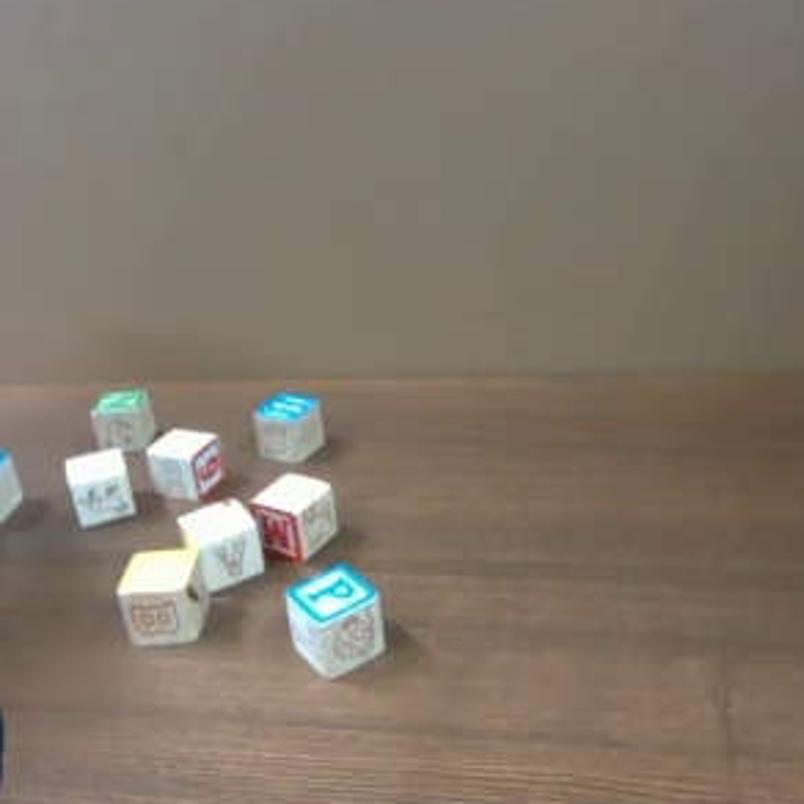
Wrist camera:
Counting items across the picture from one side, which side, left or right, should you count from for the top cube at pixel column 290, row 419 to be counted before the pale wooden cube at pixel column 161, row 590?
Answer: right
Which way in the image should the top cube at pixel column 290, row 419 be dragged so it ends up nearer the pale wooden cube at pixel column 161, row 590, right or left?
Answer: left
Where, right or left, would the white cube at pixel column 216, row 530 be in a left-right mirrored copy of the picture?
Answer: right
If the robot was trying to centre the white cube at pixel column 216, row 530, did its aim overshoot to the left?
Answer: no
